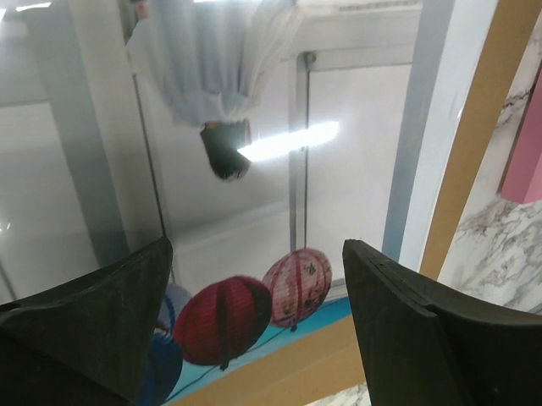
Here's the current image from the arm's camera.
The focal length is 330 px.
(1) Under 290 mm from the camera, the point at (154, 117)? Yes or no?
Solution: yes
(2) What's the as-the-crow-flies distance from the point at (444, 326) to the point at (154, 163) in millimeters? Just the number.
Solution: 115
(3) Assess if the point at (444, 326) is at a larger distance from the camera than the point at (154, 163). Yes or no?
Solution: no
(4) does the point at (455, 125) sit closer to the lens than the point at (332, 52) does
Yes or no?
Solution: no
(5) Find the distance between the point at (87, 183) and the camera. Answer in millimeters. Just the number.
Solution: 126
